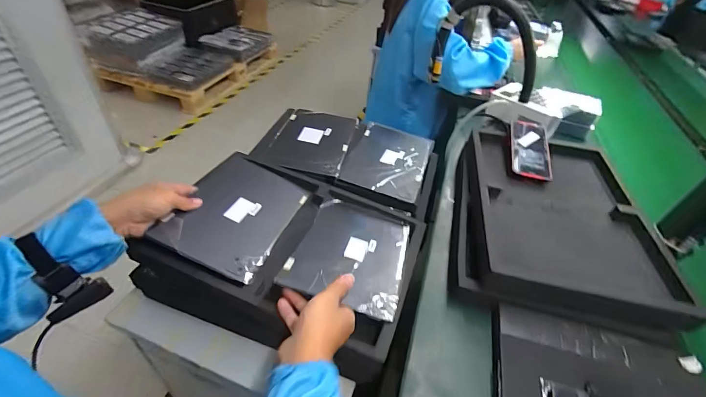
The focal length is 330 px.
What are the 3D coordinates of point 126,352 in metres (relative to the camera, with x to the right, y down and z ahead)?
(-0.542, 0.368, 0.802)

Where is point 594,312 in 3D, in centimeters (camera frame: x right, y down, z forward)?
(34.1, 16.0, 47.1)

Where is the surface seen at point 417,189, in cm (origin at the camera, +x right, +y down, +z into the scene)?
(13.6, -2.0, 70.7)

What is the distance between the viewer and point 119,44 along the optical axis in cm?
178.4

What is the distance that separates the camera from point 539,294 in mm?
478

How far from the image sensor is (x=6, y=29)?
103.0cm

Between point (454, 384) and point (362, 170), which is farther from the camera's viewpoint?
point (362, 170)

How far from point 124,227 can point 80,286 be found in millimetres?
90

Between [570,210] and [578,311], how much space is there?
20.8cm

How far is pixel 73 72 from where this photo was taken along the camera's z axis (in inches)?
47.25

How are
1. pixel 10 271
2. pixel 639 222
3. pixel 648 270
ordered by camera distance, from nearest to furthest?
1. pixel 10 271
2. pixel 648 270
3. pixel 639 222

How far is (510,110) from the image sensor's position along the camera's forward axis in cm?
84.8

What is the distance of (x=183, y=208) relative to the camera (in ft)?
1.717

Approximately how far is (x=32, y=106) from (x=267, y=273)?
127.6 cm

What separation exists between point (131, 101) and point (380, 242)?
192.9 centimetres

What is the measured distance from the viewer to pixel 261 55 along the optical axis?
7.986 ft

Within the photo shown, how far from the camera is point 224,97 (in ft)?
7.235

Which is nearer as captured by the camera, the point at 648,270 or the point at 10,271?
the point at 10,271

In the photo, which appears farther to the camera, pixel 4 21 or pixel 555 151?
pixel 4 21

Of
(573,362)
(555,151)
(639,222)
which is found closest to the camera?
(573,362)

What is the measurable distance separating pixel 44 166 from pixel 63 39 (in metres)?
0.481

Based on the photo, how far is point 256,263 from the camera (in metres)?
0.511

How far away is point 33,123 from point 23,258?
3.855ft
